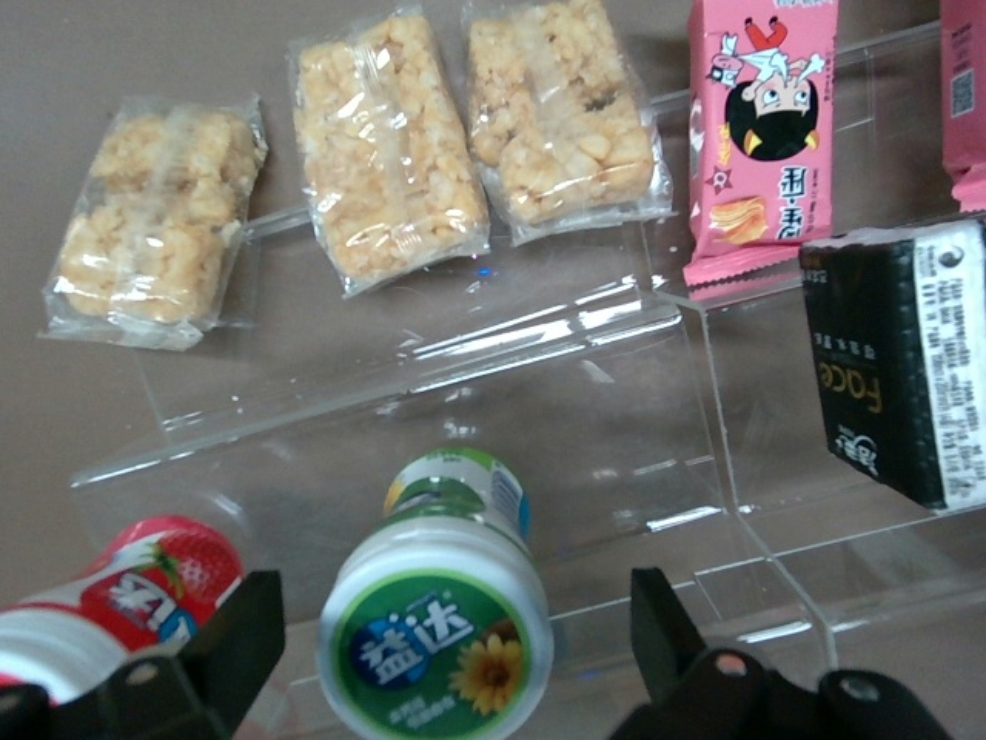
Point to any gum.
(441, 617)
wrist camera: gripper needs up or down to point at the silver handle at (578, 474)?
not in view
Measured only along the gripper's pointing direction, how far away from the fingertips is the pink snack packet at (755, 131) (mm)? Just the number.
78
